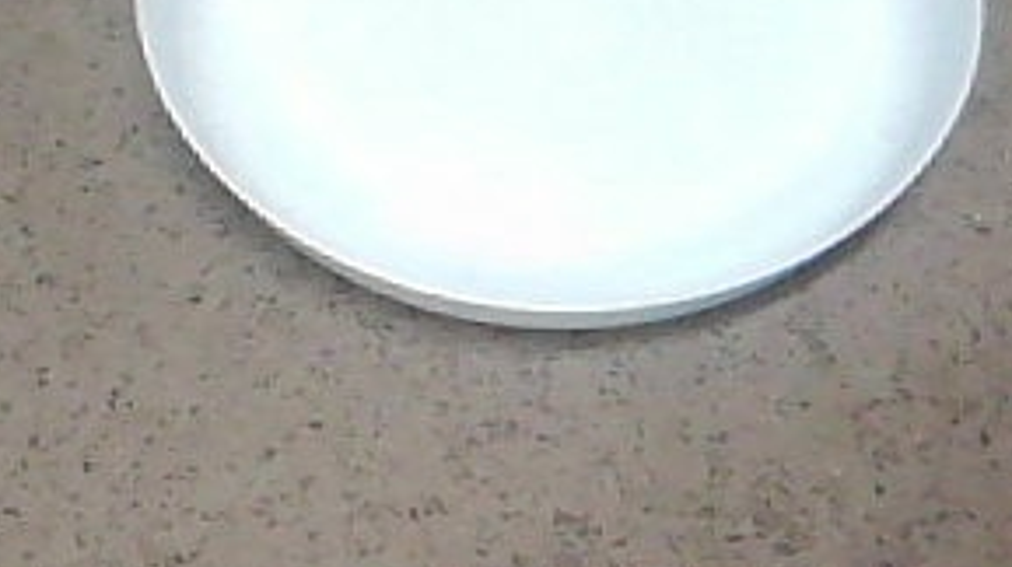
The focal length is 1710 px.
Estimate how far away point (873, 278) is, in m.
0.357
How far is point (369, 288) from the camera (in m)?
0.348
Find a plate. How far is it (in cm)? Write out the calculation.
Location: (555, 5)
Edges: (138, 8), (982, 8)
Apparent size = 982 - 138 = 844 px
True size ≈ 18.2 cm
Distance from the camera = focal length · true size / apparent size = 1710 · 18.2 / 844 = 36.9 cm
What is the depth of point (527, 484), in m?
0.333
